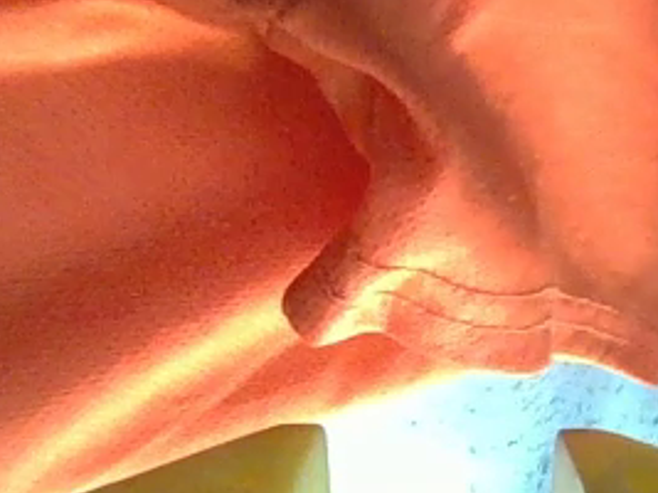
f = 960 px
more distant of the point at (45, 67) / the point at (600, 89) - the point at (600, 89)
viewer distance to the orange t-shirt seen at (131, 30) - 137mm
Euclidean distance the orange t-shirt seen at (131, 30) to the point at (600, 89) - 91mm
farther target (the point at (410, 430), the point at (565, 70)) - the point at (410, 430)
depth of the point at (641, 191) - 205mm
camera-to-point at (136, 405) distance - 164mm
